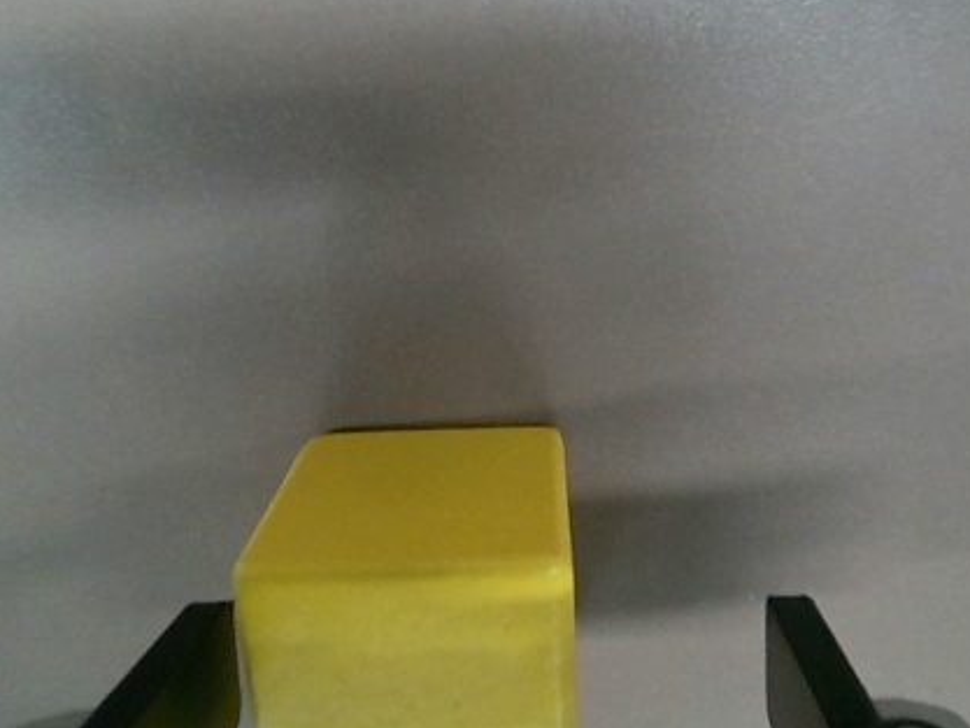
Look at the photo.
In 3D, how far are the fingertips from the yellow block at (403, 573)? I'd put it at 1.7 inches.
